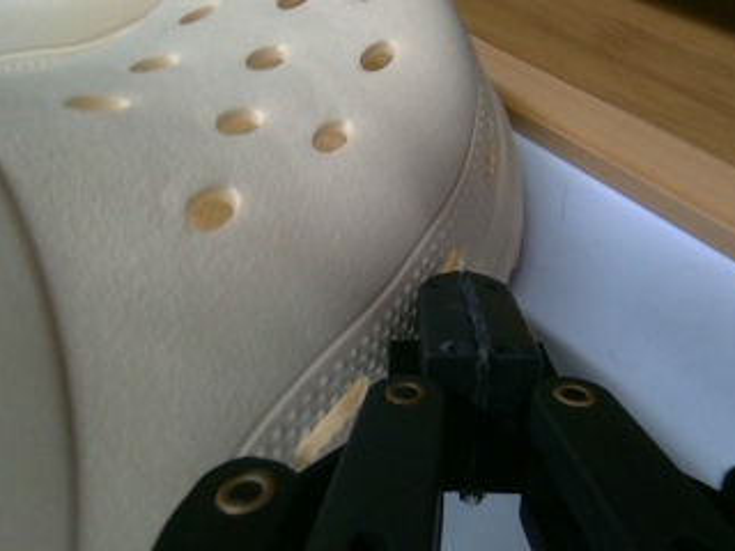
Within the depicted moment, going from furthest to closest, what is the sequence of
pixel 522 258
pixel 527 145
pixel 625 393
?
pixel 527 145, pixel 522 258, pixel 625 393

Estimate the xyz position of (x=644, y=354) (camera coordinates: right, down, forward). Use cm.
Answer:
(7.0, 2.0, 12.0)

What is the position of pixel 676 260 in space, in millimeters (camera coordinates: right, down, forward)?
(85, -4, 130)

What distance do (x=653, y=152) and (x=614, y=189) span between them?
15 mm

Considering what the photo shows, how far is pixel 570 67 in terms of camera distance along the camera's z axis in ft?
0.555

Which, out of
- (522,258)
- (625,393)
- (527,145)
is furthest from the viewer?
(527,145)

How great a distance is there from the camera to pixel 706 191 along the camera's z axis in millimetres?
129

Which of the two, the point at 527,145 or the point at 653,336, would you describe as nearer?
the point at 653,336

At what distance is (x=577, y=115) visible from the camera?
152 mm

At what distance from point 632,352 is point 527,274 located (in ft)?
0.112

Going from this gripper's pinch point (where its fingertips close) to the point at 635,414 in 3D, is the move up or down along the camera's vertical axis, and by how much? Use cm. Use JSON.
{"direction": "down", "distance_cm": 2.7}

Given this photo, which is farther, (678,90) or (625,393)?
(678,90)

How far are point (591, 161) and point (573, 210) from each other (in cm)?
1.6

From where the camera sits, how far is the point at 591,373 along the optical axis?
12.1cm

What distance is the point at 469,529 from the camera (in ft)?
0.307

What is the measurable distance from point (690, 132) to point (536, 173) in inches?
1.90

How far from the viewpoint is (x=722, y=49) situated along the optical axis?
0.158 metres

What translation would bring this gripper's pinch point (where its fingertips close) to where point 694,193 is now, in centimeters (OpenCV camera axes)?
(7.1, -2.9, 1.8)

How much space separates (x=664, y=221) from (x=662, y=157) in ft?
0.062

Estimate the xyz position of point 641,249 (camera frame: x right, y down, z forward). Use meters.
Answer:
(0.077, -0.007, 0.134)

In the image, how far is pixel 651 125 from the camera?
0.150 m

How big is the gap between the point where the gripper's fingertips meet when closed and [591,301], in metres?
0.046

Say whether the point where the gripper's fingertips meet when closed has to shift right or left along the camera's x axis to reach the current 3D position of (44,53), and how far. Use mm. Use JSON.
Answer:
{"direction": "left", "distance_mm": 114}

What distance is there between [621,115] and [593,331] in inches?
2.79

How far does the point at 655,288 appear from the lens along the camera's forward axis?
0.418ft

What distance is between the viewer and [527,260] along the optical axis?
0.140 meters

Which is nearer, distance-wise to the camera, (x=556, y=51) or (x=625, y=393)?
(x=625, y=393)
